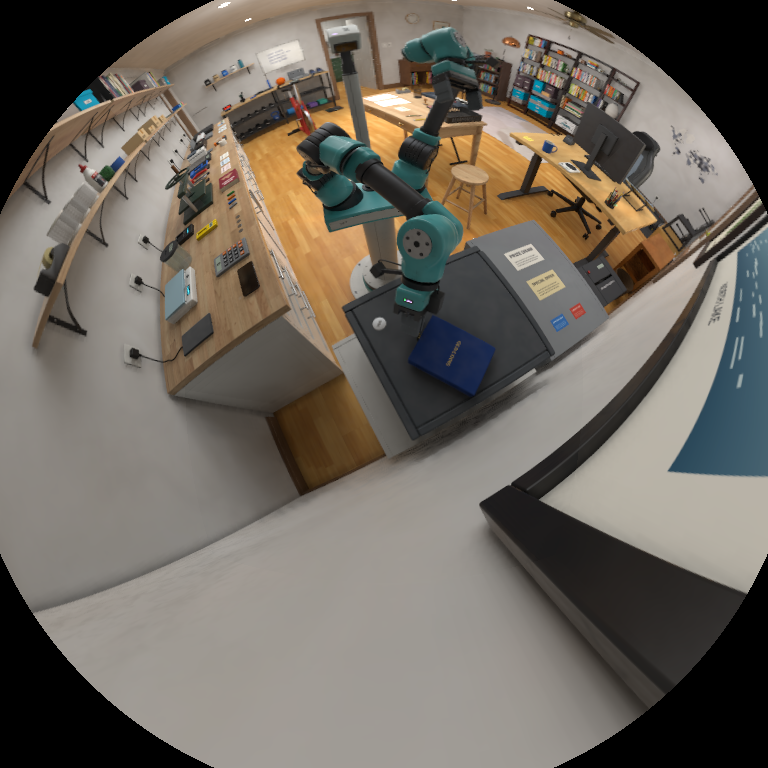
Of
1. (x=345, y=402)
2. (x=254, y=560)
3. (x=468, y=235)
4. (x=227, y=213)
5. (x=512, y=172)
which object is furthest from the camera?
(x=512, y=172)

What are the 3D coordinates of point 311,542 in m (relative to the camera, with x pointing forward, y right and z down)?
(0.273, -0.093, 0.204)

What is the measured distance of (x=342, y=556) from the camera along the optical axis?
188 millimetres

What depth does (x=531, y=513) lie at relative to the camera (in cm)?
8.3

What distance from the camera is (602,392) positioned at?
0.204 meters

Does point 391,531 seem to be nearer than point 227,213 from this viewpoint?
Yes

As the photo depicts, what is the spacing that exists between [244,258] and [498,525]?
3.573 ft

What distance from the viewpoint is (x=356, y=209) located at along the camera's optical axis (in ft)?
2.946

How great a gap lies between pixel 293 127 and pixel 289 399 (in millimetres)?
4744

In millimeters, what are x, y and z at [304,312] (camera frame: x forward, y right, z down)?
(1273, -425, -383)

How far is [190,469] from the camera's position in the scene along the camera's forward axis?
70.3cm

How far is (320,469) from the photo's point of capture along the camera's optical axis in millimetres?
1535

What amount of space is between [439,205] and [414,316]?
0.713 feet

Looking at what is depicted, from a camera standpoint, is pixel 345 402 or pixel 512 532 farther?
pixel 345 402

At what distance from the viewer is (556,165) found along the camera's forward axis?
101.2 cm

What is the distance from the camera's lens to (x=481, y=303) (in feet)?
1.856

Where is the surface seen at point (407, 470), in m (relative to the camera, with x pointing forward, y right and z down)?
(0.513, 0.050, 0.183)

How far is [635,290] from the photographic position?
1518 mm

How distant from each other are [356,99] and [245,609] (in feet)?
3.934

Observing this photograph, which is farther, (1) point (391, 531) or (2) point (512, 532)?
(1) point (391, 531)

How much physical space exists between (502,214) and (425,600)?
258.1 centimetres

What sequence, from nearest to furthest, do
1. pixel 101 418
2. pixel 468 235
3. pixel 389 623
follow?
pixel 389 623 → pixel 101 418 → pixel 468 235

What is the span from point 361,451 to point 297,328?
900mm
